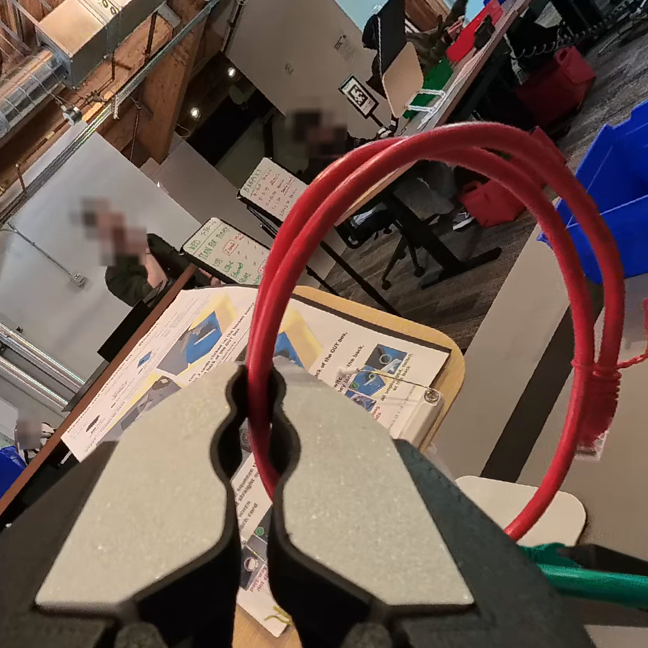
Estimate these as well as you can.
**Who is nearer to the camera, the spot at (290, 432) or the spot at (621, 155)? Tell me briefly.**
The spot at (290, 432), it seems.

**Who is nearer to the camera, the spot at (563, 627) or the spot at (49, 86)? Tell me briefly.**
The spot at (563, 627), it seems.

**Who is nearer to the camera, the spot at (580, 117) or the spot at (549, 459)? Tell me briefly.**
The spot at (549, 459), it seems.

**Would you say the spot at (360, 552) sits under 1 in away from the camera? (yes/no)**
no

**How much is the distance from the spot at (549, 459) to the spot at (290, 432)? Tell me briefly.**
It comes to 18.3 in.

